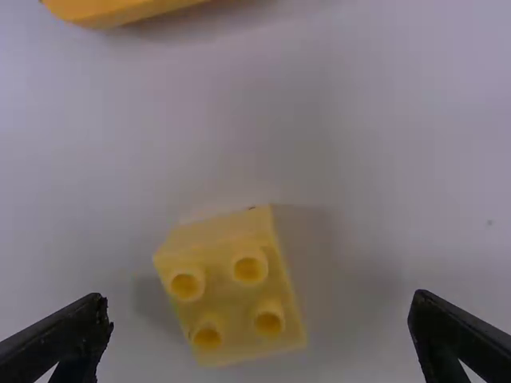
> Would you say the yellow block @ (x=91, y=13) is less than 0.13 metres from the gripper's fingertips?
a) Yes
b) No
a) Yes
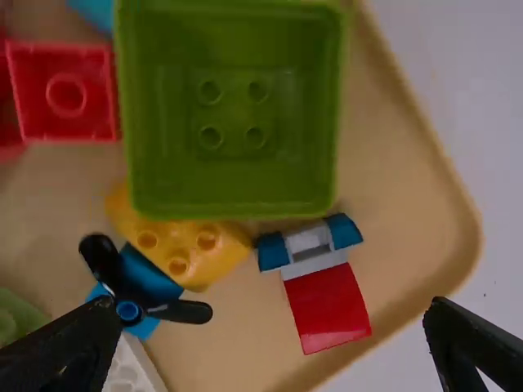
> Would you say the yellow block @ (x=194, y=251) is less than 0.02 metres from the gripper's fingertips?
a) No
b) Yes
a) No
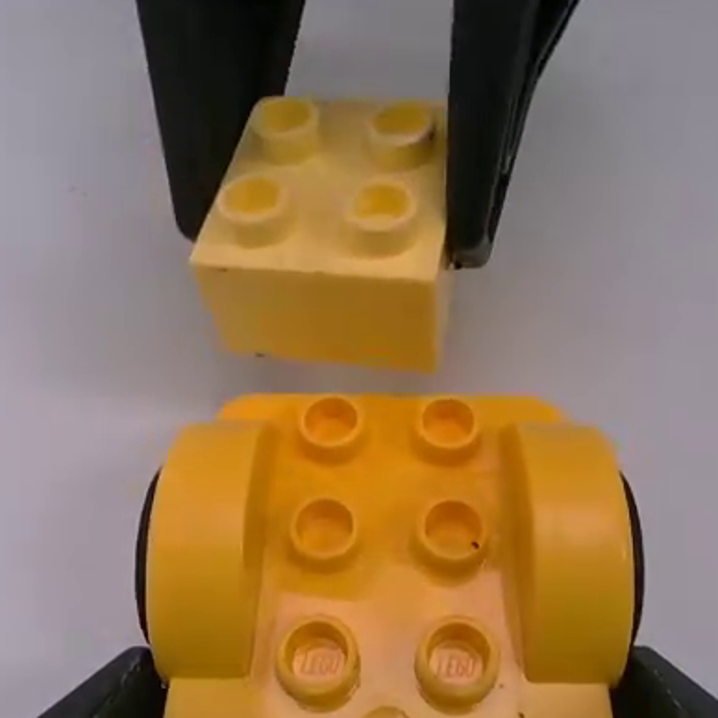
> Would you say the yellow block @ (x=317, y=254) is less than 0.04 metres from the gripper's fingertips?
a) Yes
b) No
b) No
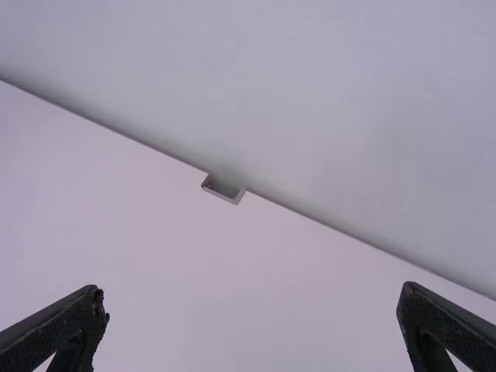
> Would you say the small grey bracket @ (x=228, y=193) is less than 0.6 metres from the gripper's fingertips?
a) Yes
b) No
a) Yes
